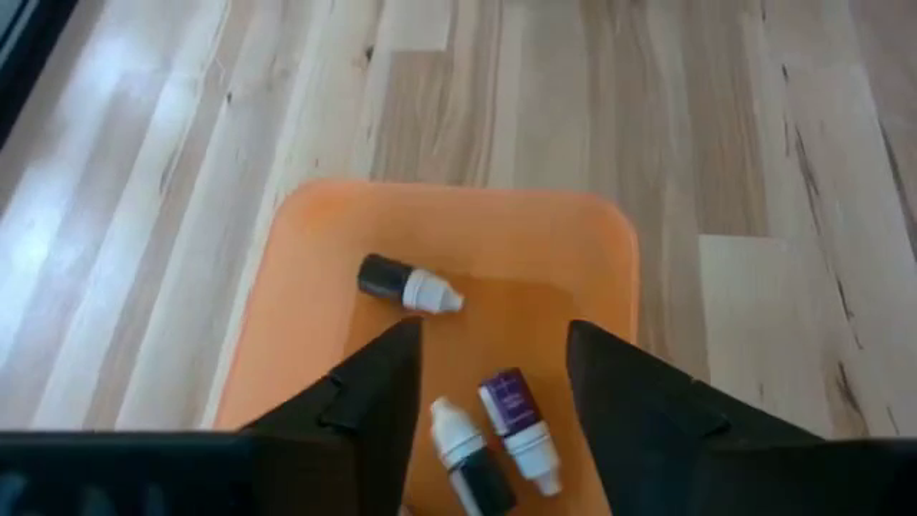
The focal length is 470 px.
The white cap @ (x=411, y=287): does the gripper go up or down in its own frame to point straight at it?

Down.

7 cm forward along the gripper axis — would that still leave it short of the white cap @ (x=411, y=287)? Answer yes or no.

Yes.

